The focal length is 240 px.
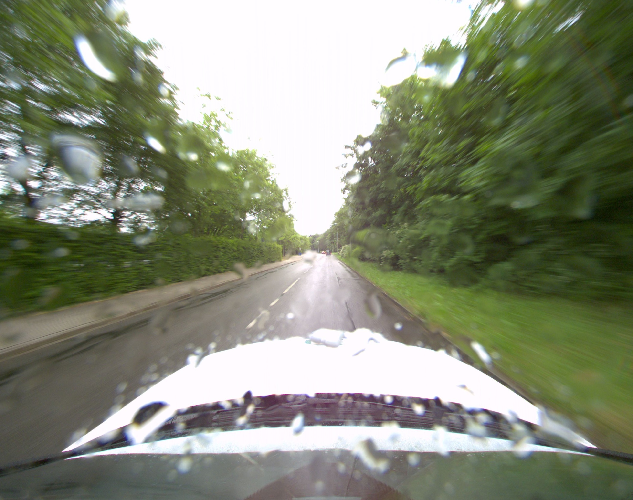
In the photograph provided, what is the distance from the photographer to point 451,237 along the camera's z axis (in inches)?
300

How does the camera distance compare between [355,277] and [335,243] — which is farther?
[335,243]

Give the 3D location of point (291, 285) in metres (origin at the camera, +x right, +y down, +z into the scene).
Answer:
(-1.28, 1.60, 10.54)

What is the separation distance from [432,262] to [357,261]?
16.4 m

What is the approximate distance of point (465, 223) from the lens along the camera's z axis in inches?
253

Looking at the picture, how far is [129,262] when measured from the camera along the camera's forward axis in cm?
880

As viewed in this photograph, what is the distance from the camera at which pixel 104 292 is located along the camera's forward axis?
785 cm

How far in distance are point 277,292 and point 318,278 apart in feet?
14.9

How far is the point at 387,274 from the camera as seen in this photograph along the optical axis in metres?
10.8

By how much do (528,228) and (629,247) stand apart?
230cm

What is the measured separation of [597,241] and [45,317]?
12.2 metres

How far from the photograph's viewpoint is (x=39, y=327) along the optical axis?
502 cm

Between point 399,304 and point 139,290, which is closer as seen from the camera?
point 399,304

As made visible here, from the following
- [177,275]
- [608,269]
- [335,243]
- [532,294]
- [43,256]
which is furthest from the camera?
[335,243]

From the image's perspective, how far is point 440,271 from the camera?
29.4 feet

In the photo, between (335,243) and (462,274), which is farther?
(335,243)

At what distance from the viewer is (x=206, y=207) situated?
1340 cm

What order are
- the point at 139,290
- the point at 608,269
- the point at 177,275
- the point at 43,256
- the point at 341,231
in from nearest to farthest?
the point at 608,269 → the point at 43,256 → the point at 139,290 → the point at 177,275 → the point at 341,231

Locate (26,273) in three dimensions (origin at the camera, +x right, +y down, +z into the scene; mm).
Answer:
(-7207, 608, 5808)

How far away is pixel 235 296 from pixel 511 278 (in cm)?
803

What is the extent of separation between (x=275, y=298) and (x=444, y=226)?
213 inches

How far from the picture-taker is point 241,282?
12561mm

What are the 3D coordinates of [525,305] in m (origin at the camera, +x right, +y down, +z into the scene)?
(3.91, 1.07, 4.51)
